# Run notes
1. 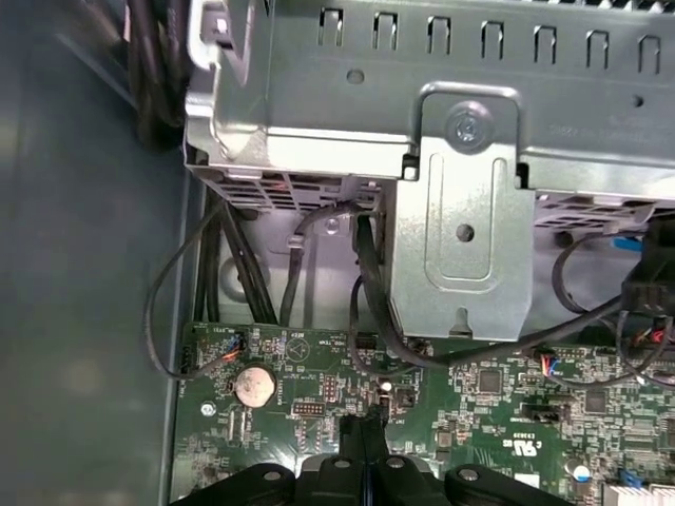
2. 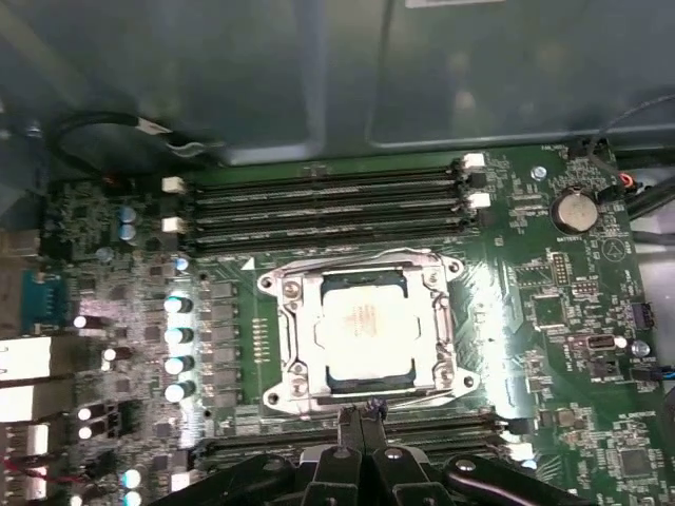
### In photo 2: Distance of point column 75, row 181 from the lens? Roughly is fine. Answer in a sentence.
The depth of point column 75, row 181 is 9 inches.

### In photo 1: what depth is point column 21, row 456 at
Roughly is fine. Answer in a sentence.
The camera sees point column 21, row 456 at a depth of 4 inches.

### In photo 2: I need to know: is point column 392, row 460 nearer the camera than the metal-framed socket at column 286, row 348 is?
yes

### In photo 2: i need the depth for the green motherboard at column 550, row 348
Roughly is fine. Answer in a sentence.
The green motherboard at column 550, row 348 sits 8 inches from the camera.

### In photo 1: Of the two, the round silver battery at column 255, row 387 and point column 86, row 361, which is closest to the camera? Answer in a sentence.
Looking at the round silver battery at column 255, row 387 and point column 86, row 361, what sits nearer the lens is point column 86, row 361.

